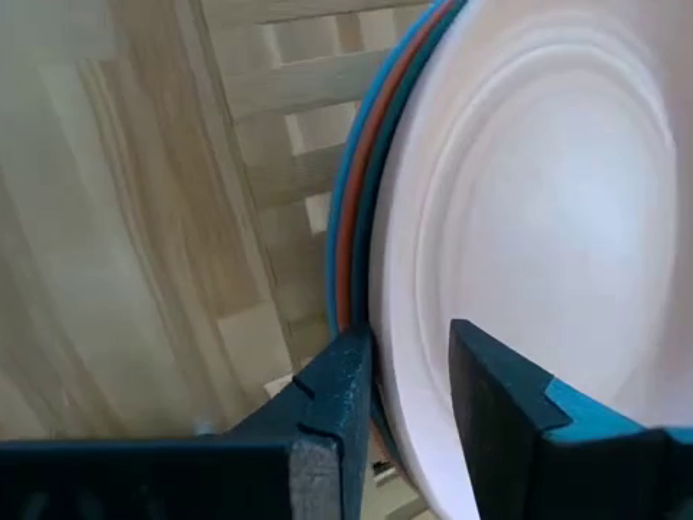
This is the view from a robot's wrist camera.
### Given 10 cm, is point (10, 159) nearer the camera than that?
no

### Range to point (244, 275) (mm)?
326 mm

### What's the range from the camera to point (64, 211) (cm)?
27.8 cm

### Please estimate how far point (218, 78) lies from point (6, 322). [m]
0.225 m

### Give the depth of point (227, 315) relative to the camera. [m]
0.326 m

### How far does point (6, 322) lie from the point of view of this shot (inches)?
10.9 in

